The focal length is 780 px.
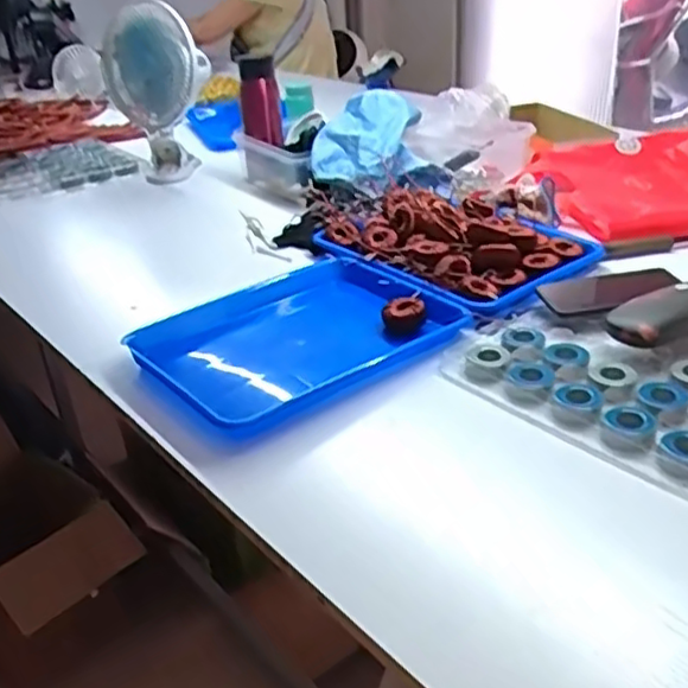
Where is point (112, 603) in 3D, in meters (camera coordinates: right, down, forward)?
(-0.411, 0.459, 1.377)

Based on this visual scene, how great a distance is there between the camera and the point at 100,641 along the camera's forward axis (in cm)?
137.6

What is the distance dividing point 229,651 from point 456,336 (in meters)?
0.830

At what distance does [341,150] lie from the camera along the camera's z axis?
4.005ft

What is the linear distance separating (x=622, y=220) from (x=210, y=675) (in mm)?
1009

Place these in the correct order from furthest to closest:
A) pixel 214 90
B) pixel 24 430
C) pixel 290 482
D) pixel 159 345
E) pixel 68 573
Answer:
pixel 214 90
pixel 24 430
pixel 68 573
pixel 159 345
pixel 290 482

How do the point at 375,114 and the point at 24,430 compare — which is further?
the point at 24,430

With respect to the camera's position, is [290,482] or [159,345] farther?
[159,345]

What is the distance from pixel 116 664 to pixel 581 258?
104.1cm

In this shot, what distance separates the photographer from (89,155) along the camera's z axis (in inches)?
59.50

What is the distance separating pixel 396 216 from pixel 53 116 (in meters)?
1.153

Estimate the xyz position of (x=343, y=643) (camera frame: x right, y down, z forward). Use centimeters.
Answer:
(-0.1, 50.9, 132.9)

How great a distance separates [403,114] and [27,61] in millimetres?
1702

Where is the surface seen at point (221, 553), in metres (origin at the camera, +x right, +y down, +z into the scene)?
(-0.246, 0.419, 1.560)

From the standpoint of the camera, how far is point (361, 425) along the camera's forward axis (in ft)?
2.441

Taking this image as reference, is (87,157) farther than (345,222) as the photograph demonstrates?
Yes

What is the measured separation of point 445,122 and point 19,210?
75.5cm

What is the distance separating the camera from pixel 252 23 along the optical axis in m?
2.669

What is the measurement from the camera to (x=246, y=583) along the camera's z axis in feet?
5.078

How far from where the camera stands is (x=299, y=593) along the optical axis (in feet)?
4.475

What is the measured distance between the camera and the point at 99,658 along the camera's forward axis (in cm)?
136.7

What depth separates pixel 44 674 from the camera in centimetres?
136.2

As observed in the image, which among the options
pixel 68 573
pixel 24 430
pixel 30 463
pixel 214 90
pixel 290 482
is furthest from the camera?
pixel 214 90
